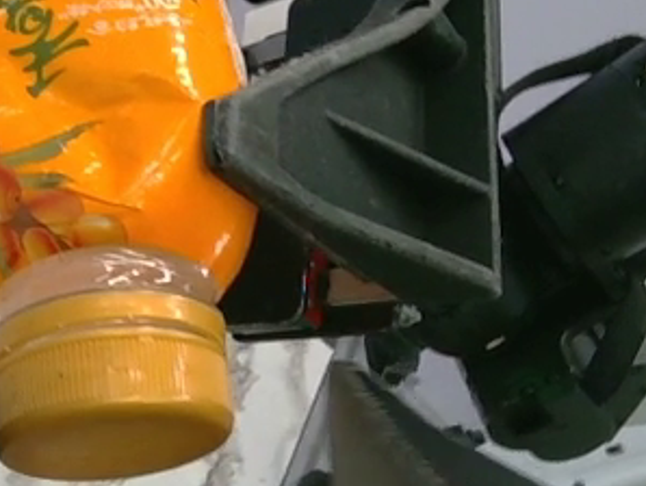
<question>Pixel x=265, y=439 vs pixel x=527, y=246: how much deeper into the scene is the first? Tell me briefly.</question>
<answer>Something like 30.9cm.</answer>
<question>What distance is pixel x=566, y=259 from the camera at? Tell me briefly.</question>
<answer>The depth is 29.1cm.</answer>
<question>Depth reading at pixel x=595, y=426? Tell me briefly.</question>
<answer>It's about 32.7cm away.</answer>
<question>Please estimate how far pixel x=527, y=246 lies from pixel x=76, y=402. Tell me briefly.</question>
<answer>I'd say 20.6cm.</answer>
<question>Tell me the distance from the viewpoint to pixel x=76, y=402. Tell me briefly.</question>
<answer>Roughly 12.0cm.</answer>
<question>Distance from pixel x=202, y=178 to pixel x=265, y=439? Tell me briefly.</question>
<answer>The distance is about 49.0cm.</answer>
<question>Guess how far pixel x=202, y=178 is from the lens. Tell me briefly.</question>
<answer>14.1cm or so.</answer>
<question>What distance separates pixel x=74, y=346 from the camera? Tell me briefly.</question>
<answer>It's roughly 12.3cm from the lens.</answer>
